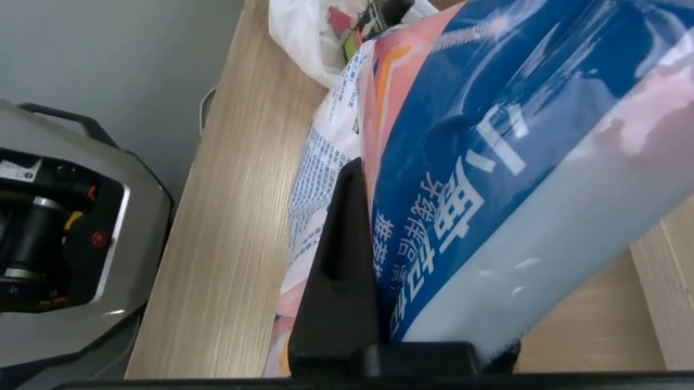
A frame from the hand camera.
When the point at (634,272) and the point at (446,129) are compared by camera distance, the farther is the point at (634,272).
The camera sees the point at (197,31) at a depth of 131 centimeters.
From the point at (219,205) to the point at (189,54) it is 111 centimeters.
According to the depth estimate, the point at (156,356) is 30 centimeters from the camera.
